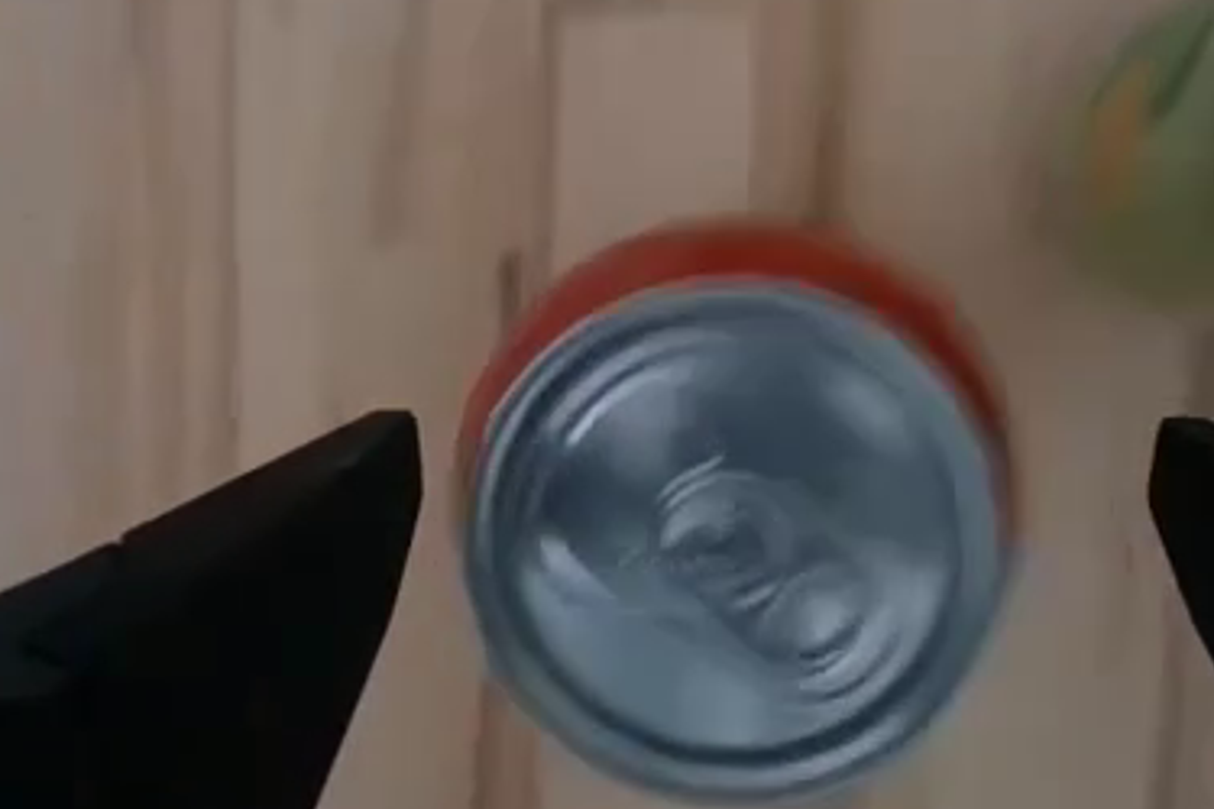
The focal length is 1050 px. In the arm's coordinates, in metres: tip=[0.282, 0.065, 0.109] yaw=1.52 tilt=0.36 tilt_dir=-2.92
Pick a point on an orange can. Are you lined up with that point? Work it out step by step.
Orange can: pixel (736, 522)
Going straight down, the gripper lands at: (800, 467)
Error right in the picture ~ -0.007 m
Error up in the picture ~ -0.005 m
Picture right, in the arm's axes = (cos(yaw), sin(yaw)) = (cos(1.52), sin(1.52)) = (0.051, 0.999)
Picture up, in the arm's axes = (-sin(yaw), cos(yaw)) = (-0.999, 0.051)
Move = error right * picture right + error up * picture up = -0.007 * (0.051, 0.999) + (-0.005) * (-0.999, 0.051) = (0.005, -0.007) m
Goal = tip + move = (0.282, 0.065) + (0.005, -0.007) = (0.287, 0.058) m
Length of the move = sqrt(0.005**2 + (-0.007)**2) = 0.009 m
Lined up (within 0.02 m)? 0.009 < 0.02, so yes
